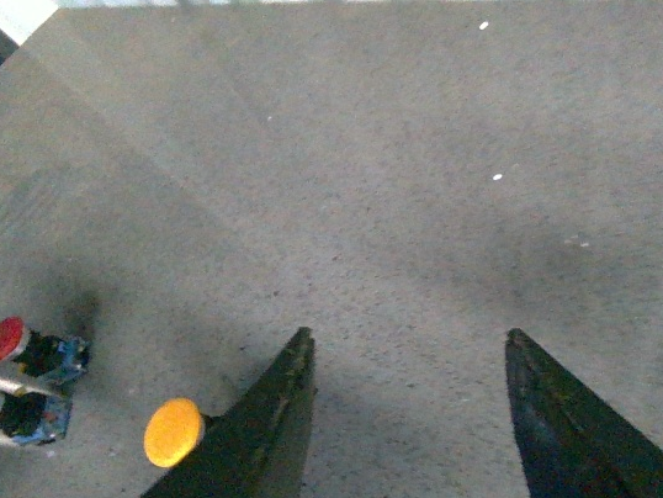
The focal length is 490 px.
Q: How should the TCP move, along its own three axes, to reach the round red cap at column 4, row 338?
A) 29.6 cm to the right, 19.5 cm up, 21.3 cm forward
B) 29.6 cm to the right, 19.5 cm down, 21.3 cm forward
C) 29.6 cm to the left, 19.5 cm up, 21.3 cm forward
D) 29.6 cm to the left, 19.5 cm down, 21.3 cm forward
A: D
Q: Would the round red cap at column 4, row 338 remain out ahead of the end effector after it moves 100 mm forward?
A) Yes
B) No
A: A
